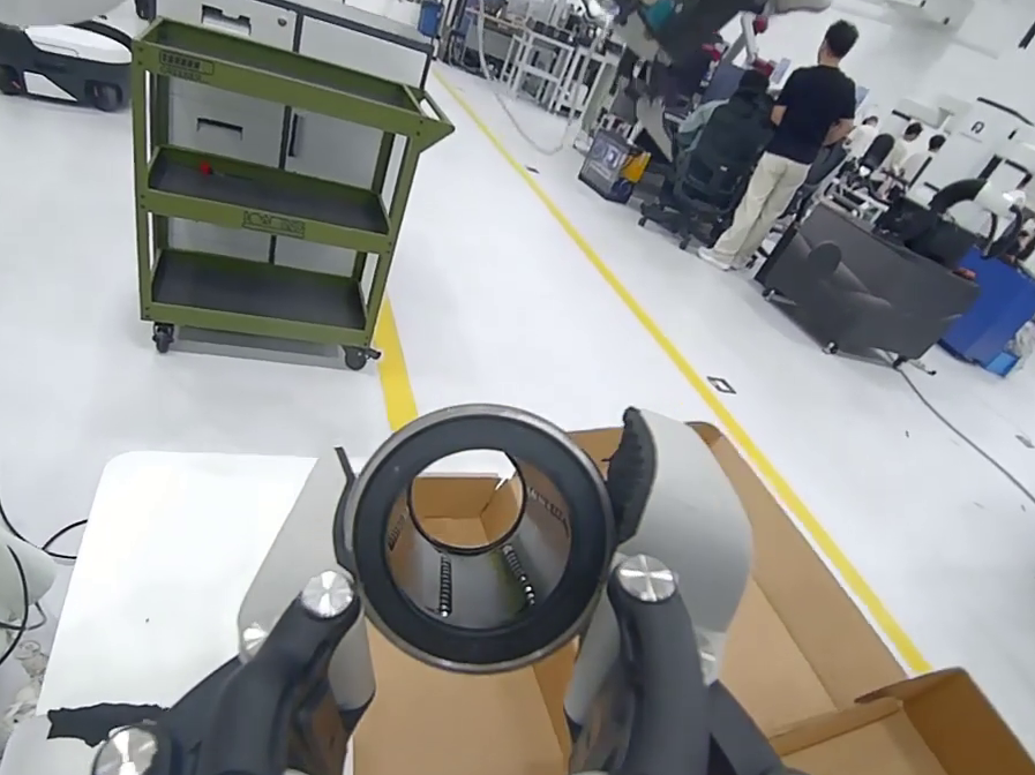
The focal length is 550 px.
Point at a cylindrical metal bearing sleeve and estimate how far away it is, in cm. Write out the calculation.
Location: (493, 626)
Endpoints: (448, 410), (515, 666)
Size in pixels = √((515 - 448)² + (666 - 410)²) = 265 px
Actual size ≈ 5.2 cm
Depth = focal length × actual size / size in pixels = 550 × 5.2 / 265 = 10.8 cm
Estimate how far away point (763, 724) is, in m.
0.439
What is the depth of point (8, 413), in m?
1.242
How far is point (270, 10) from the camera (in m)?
1.358
